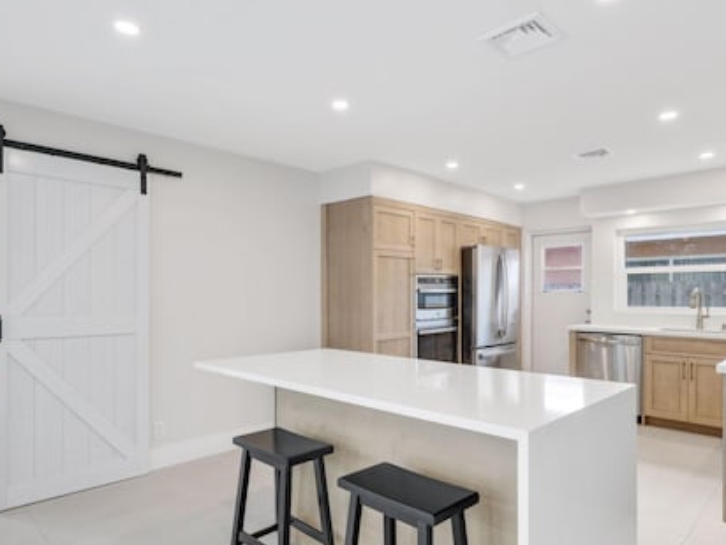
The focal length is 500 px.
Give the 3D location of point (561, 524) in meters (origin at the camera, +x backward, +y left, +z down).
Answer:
(-1.52, -0.60, 0.77)

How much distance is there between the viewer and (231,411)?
417 cm

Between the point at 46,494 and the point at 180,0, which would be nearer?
the point at 180,0

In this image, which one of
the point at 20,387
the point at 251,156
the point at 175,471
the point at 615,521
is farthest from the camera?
the point at 251,156

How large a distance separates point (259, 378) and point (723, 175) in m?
4.98

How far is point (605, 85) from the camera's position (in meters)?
2.95

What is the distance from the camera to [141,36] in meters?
2.35

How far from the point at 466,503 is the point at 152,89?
276 centimetres

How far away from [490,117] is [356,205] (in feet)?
5.13

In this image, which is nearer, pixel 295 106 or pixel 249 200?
pixel 295 106

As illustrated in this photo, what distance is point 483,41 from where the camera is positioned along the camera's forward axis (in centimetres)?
243

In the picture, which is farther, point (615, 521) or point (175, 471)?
point (175, 471)

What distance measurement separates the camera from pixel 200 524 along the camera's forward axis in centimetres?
280

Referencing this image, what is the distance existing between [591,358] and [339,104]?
12.6ft

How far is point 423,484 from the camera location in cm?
179

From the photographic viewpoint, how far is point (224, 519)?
2867mm

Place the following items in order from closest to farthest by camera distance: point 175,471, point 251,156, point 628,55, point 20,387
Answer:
point 628,55 → point 20,387 → point 175,471 → point 251,156

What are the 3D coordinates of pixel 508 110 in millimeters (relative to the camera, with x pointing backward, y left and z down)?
(-3342, -937, -1046)

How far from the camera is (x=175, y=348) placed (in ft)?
12.6

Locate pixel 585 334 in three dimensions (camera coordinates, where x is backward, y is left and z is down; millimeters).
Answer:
(-5421, -2360, 664)

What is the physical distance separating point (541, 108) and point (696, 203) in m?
2.81

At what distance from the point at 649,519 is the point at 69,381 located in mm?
3718

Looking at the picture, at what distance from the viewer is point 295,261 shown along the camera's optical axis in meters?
4.73
